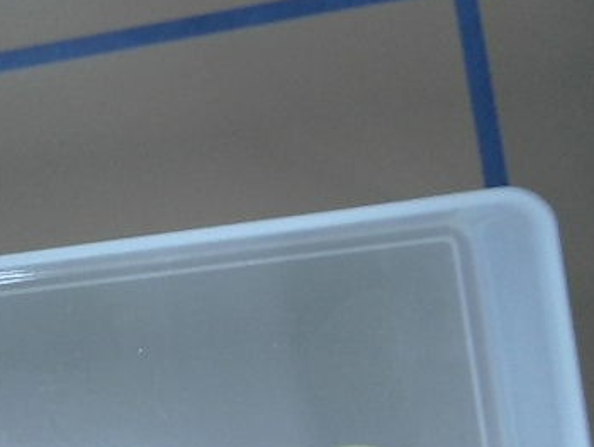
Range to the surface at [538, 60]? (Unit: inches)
13.9 in.
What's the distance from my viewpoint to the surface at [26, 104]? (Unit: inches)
14.3 in.
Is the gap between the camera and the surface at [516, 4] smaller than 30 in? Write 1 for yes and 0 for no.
1
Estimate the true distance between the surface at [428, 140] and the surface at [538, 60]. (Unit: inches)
2.2 in.
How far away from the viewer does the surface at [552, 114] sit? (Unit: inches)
13.9 in.
